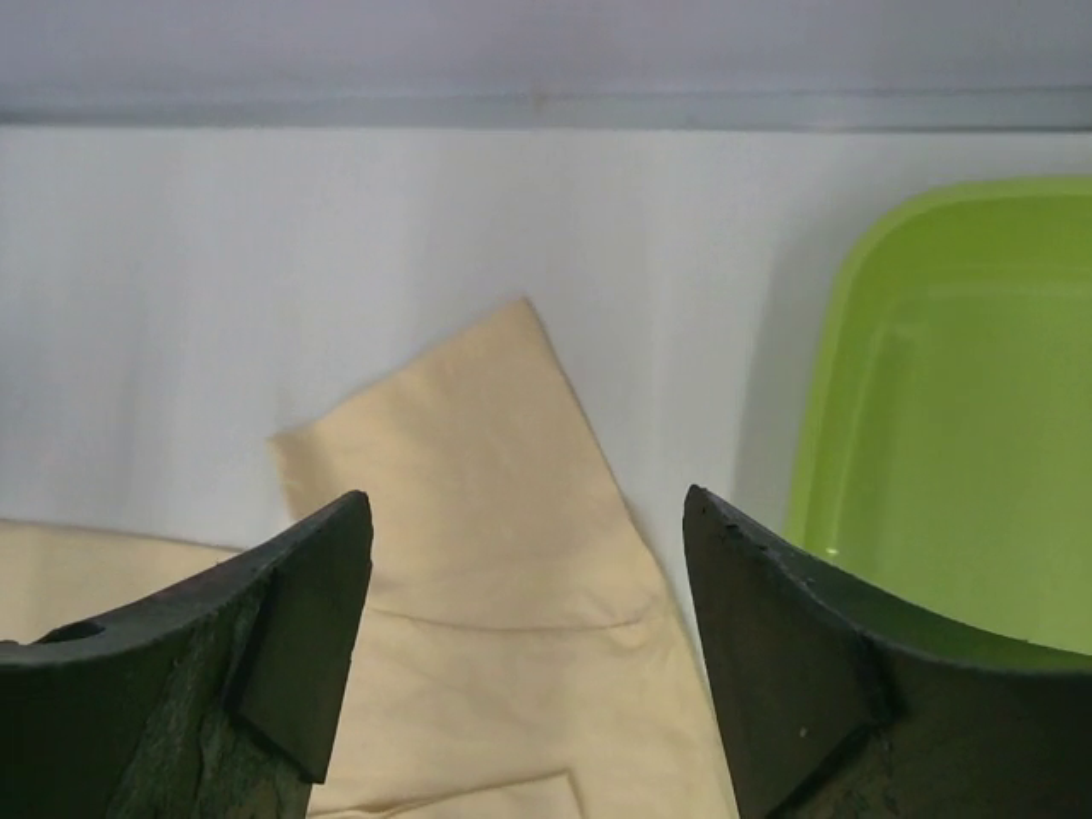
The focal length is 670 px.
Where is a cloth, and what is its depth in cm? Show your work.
Location: (524, 652)
Endpoints: (469, 330), (520, 779)
Apparent size = √((520 - 469)² + (779 - 330)²) = 452 px
Physical size ≈ 26.7 cm
Distance from the camera = focal length × physical size / apparent size = 670 × 26.7 / 452 = 39.6 cm
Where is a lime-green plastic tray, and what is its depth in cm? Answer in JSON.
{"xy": [942, 482], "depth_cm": 35.7}
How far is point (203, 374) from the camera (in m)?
0.449
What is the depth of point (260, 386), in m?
0.440
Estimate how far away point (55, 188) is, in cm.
48.8
